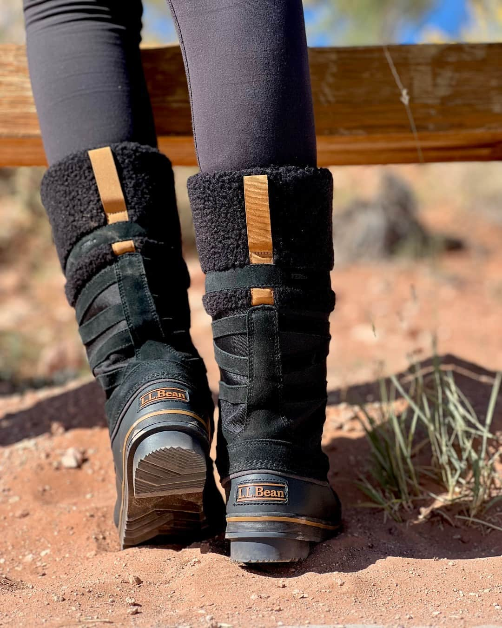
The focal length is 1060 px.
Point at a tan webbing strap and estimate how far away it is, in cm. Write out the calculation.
Position in the image: (258, 231)
Endpoints: (256, 174), (262, 304)
Apparent size = √((262 - 256)² + (304 - 174)²) = 130 px
Physical size ≈ 10.7 cm
Depth = focal length × physical size / apparent size = 1060 × 10.7 / 130 = 87.2 cm
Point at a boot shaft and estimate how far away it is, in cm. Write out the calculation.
Position in the image: (268, 312)
Endpoints: (261, 169), (276, 470)
Apparent size = √((276 - 261)² + (470 - 169)²) = 301 px
Physical size ≈ 25.4 cm
Depth = focal length × physical size / apparent size = 1060 × 25.4 / 301 = 89.4 cm
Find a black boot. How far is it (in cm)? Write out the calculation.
Position in the image: (139, 334)
Endpoints: (101, 149), (179, 535)
Apparent size = √((179 - 101)² + (535 - 149)²) = 394 px
Physical size ≈ 35.0 cm
Depth = focal length × physical size / apparent size = 1060 × 35.0 / 394 = 94.2 cm
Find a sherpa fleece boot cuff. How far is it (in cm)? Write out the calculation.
Position in the image: (90, 216)
Endpoints: (54, 238), (172, 176)
Apparent size = √((172 - 54)² + (238 - 176)²) = 133 px
Physical size ≈ 12.1 cm
Depth = focal length × physical size / apparent size = 1060 × 12.1 / 133 = 96.4 cm
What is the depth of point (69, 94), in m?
0.985
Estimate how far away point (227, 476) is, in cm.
90.9
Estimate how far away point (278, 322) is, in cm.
88.7
